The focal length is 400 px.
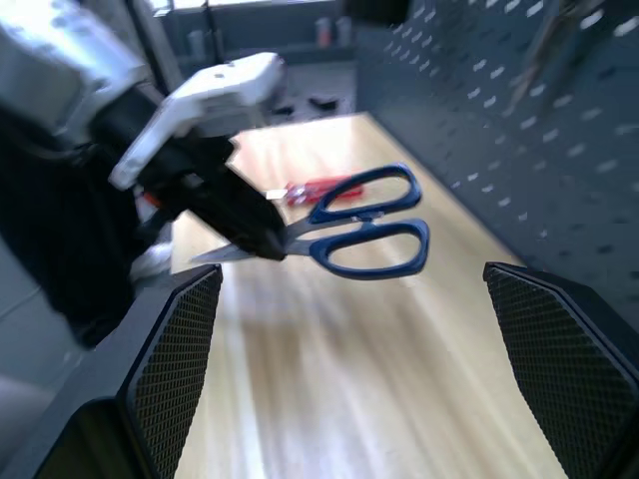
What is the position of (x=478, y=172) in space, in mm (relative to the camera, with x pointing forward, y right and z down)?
(366, 153, -63)

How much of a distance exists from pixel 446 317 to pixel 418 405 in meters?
0.074

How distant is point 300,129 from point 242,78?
401mm

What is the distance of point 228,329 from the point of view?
0.965ft

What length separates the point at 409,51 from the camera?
440 millimetres

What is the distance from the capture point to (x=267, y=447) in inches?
8.99

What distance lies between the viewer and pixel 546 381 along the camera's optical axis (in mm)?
78

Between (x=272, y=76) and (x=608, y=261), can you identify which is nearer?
(x=272, y=76)

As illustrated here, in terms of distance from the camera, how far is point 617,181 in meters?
0.235

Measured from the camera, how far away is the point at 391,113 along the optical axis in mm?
523

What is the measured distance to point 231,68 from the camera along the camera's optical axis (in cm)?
20.7

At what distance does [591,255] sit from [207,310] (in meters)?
0.274

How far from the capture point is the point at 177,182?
0.228 m

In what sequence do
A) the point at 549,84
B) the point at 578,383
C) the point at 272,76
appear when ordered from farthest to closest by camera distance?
the point at 549,84, the point at 272,76, the point at 578,383

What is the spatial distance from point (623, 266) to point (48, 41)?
35.1 cm

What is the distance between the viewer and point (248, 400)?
0.821 ft

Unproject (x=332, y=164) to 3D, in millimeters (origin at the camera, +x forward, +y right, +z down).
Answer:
(485, 23, -93)

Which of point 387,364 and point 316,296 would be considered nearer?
point 387,364

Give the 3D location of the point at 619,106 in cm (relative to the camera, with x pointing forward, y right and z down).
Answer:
(22.2, 17.4, -7.6)

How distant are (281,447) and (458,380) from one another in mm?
119

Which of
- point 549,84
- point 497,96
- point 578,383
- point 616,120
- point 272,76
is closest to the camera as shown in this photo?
point 578,383

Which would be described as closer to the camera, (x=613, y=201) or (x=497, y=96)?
(x=613, y=201)

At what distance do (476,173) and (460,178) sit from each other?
28 millimetres
